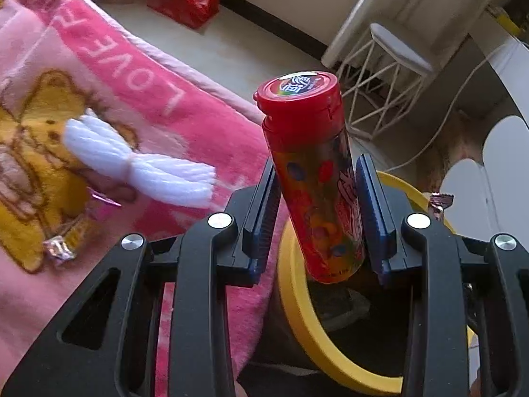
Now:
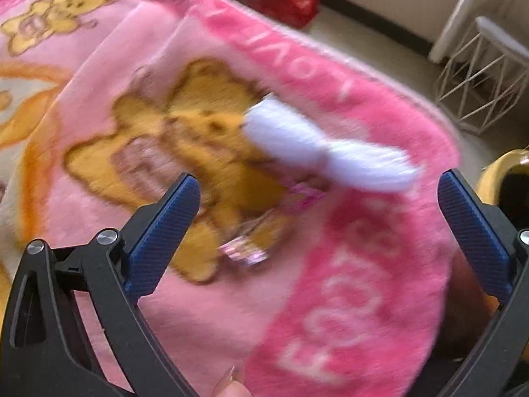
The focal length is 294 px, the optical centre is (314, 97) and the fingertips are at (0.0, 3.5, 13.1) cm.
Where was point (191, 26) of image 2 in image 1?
[50, 37]
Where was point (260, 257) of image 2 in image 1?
[70, 255]
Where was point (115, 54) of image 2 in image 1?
out of view
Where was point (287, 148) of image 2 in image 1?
[95, 160]
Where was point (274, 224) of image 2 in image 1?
[82, 227]
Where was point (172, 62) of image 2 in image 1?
[29, 73]
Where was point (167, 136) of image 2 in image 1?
[16, 143]
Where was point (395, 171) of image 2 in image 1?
[187, 188]
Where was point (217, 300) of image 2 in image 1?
[41, 288]
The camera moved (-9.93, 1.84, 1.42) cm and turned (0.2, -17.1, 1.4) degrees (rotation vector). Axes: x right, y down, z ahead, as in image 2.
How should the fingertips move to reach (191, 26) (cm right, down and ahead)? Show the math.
Match in image 1: (50, 37)
Lens distortion: too large to triangulate
Depth by eye ≈ 32.1 cm
Right of the camera ≈ -14.7 cm
Down from the camera ≈ -8.3 cm
Offset = (right, down, depth) − fingertips = (-14.7, -8.3, 32.1) − (0.0, 3.5, 13.1) = (-14.7, -11.8, 19.0) cm
Between the fingers? no
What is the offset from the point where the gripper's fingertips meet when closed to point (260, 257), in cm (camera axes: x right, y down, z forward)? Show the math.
Match in image 1: (70, 255)
Lens distortion: too large to triangulate
Depth by eye ≈ 17.8 cm
Right of the camera ≈ -3.7 cm
Down from the camera ≈ 11.1 cm
Offset = (right, down, depth) − fingertips = (-3.7, 11.1, 17.8) − (0.0, 3.5, 13.1) = (-3.7, 7.6, 4.7) cm
Between the fingers? no
